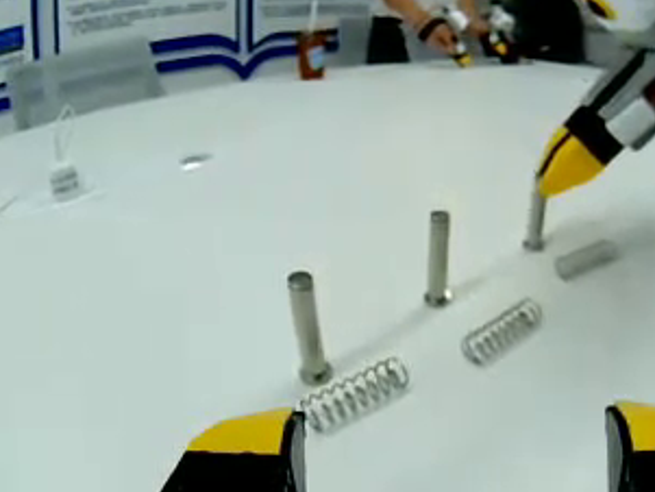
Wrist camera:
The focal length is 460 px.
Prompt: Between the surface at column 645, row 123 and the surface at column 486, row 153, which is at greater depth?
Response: The surface at column 486, row 153.

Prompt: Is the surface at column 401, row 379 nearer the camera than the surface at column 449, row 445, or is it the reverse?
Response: The surface at column 449, row 445, it seems.

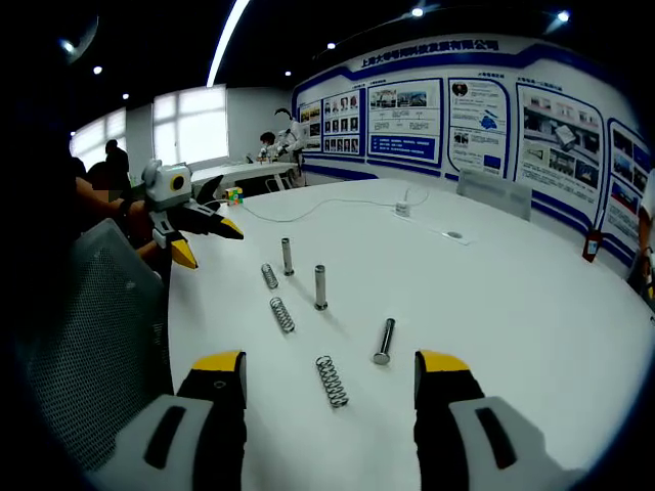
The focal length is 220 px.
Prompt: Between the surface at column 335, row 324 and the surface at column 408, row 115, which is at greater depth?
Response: The surface at column 408, row 115.

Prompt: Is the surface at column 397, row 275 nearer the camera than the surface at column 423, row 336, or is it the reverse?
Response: The surface at column 423, row 336, it seems.

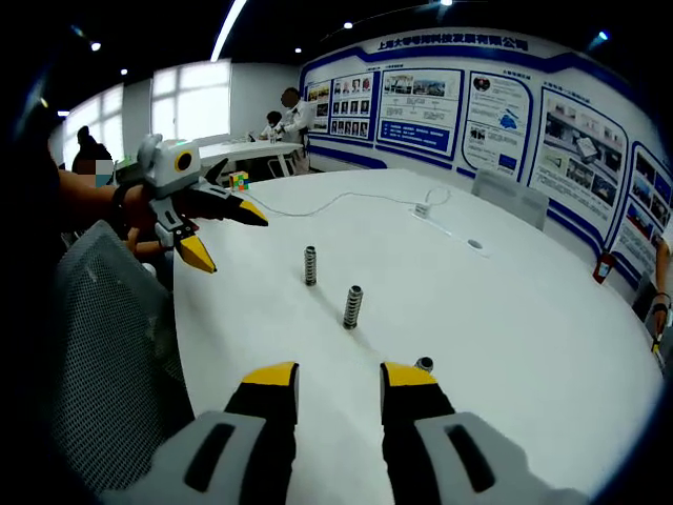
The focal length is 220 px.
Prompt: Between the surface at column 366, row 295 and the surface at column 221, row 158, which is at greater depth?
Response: The surface at column 221, row 158.

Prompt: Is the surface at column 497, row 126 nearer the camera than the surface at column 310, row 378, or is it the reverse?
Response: The surface at column 310, row 378, it seems.

